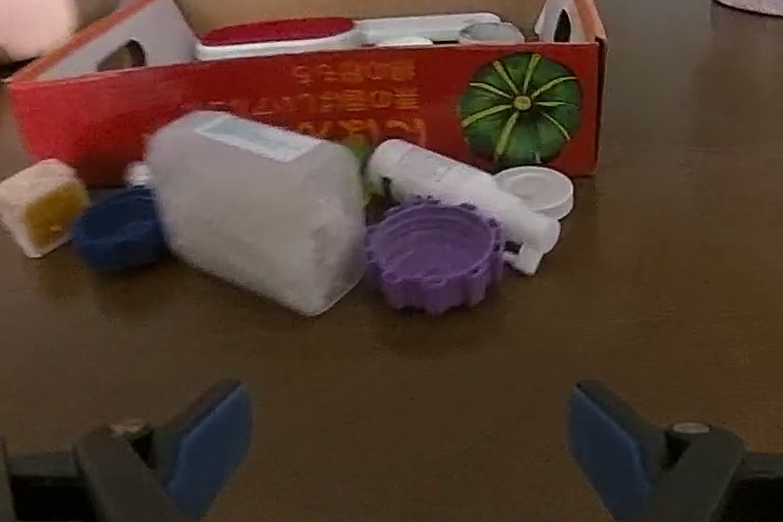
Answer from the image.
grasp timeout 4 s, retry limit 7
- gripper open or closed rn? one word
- Open
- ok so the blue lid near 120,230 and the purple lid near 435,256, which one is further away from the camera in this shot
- The blue lid sits farther back.
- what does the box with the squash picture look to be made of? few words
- Printed cardboard
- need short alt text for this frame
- Gripper facing small items by a box on a table
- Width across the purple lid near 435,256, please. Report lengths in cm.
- About 5.2cm across.
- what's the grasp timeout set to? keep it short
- 4 s
